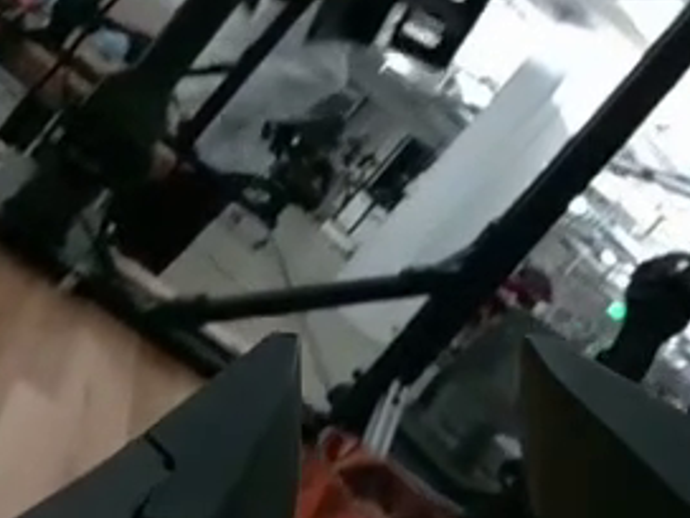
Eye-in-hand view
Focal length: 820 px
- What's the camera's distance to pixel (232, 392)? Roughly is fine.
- I'd estimate 3 in.
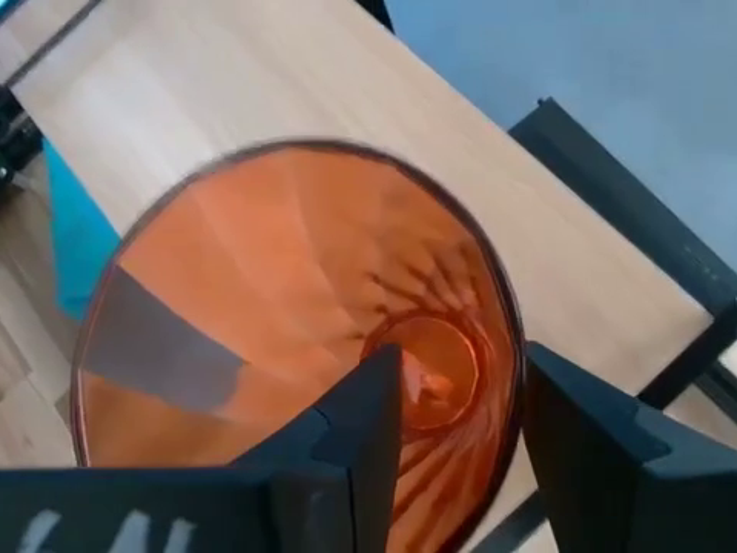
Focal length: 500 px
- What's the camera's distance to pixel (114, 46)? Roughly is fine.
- I'd estimate 13 in.
